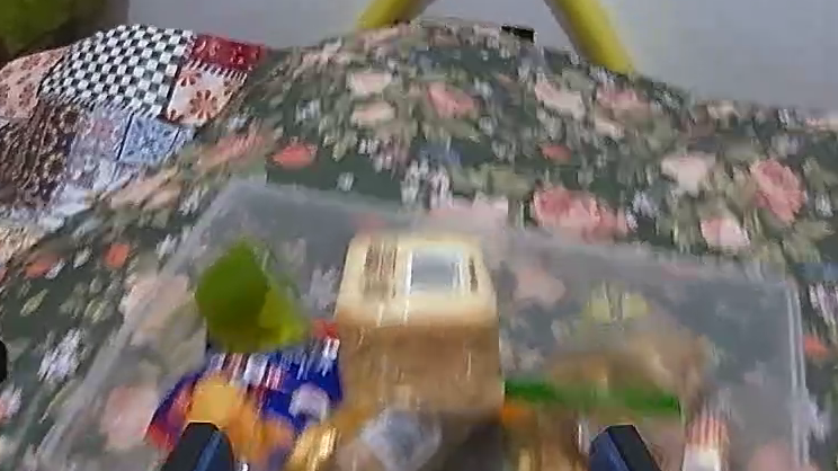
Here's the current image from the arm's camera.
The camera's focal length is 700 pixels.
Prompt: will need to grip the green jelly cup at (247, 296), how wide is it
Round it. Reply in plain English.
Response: Probably around 4 centimeters.

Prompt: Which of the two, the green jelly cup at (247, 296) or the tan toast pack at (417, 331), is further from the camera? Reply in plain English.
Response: My answer is the green jelly cup.

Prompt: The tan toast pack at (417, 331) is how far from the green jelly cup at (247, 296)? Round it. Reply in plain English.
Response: Roughly 8 centimeters.

